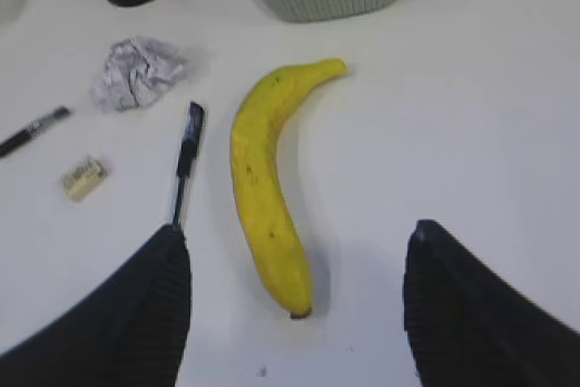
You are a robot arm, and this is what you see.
Query: After a 50 cm push forward along its pointing axis, is the end effector still shy of the banana @ (266, 184)?
A) No B) Yes
Result: A)
Query: gripper has to go right for the banana @ (266, 184)?
A) No B) Yes
Result: A)
